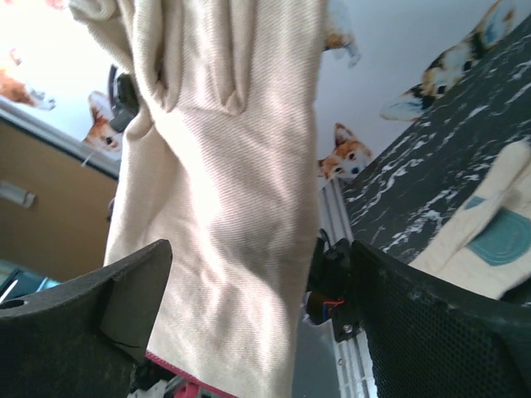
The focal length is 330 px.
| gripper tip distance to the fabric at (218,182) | 4.0 centimeters |
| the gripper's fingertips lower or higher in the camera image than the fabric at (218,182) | lower |
